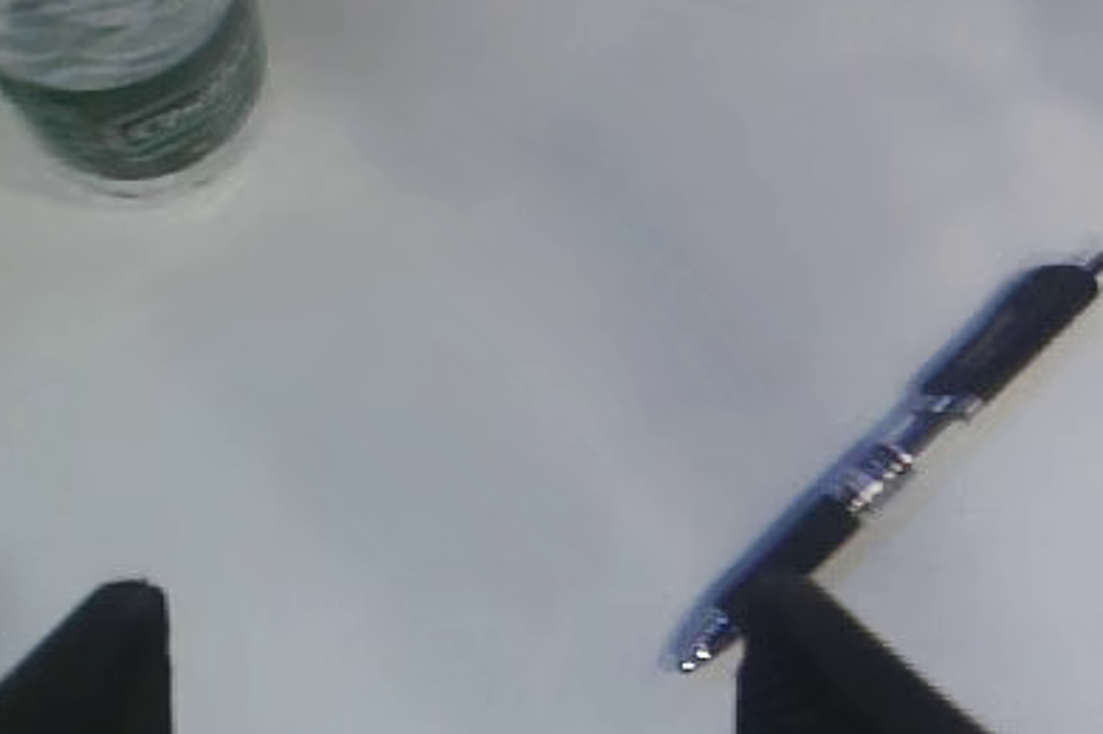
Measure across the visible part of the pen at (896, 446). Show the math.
True span ≈ 14.5 cm
Endpoints: (677, 666), (1086, 257)
Apparent span = √((1086 - 677)² + (666 - 257)²) = 578 px
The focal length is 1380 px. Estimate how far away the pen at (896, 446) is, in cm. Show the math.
Depth = focal length × true span / apparent span = 1380 × 14.5 / 578 = 34.6 cm
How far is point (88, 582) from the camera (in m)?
0.321
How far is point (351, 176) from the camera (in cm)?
34.5
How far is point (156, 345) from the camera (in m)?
0.333
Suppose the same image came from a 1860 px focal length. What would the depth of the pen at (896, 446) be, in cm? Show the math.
Depth = focal length × true span / apparent span = 1860 × 14.5 / 578 = 46.7 cm
